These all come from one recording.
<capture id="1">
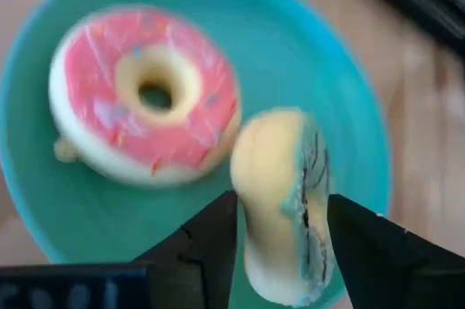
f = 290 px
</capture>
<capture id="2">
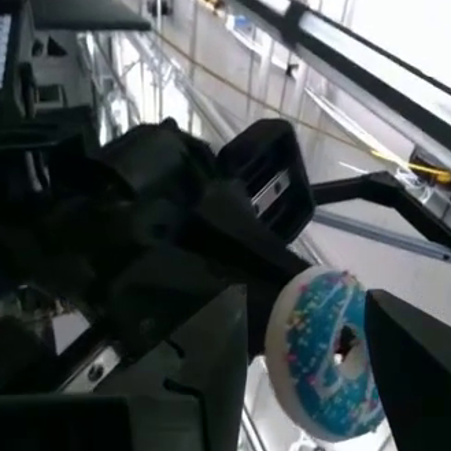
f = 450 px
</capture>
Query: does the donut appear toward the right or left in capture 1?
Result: Left.
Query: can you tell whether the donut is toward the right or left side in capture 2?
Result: Right.
